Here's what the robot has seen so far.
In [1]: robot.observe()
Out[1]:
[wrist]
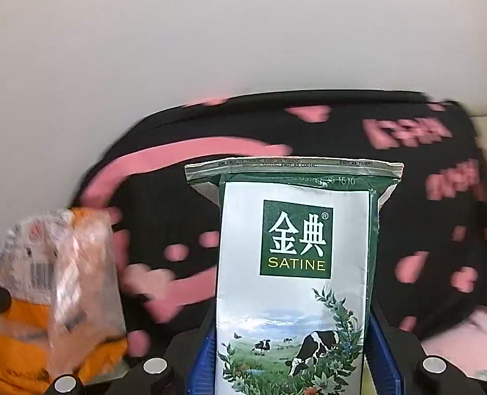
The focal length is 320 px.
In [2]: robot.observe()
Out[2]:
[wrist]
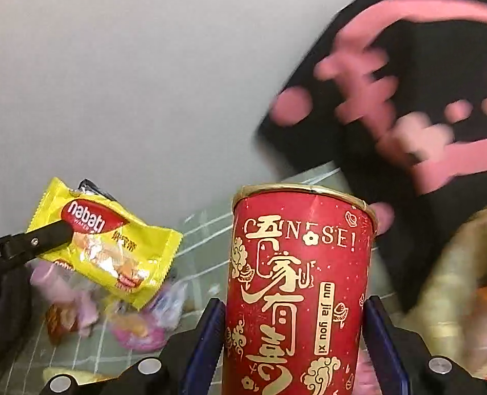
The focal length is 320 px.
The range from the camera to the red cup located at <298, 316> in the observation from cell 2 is 9.2 cm.
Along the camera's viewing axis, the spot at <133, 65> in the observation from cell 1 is 39.3 cm out.
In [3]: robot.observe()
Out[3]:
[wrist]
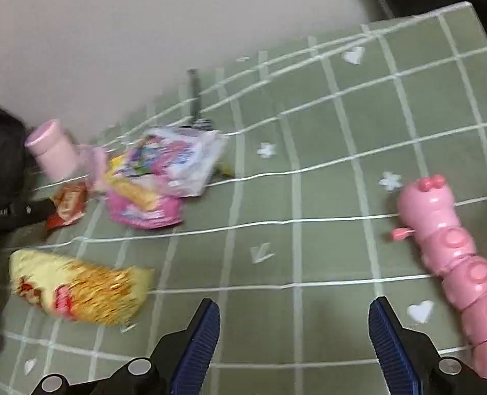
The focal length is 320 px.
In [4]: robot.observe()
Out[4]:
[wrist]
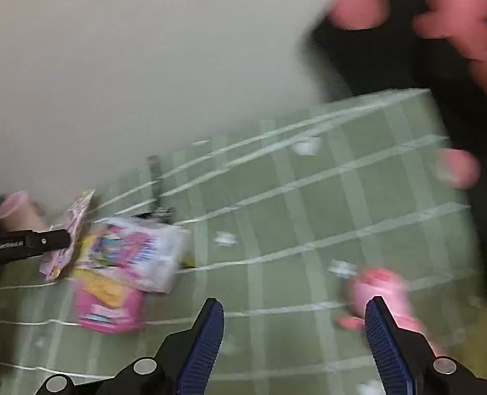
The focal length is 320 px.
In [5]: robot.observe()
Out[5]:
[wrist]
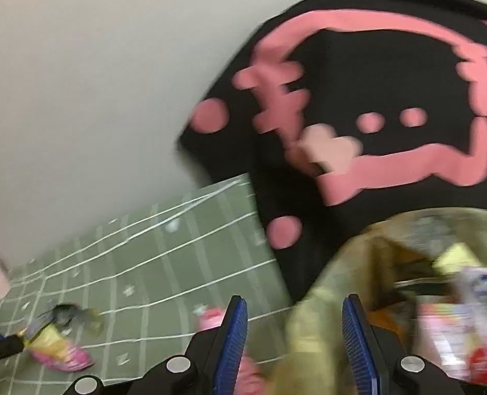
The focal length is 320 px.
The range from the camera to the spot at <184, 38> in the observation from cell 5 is 33.3 cm.
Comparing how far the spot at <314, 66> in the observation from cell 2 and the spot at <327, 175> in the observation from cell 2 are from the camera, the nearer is the spot at <314, 66> in the observation from cell 2.
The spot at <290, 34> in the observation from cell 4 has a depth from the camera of 25.9 cm.
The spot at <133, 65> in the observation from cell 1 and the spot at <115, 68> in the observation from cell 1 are 2.6 cm apart.
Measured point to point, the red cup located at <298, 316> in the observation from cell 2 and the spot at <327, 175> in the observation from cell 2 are 29.8 cm apart.
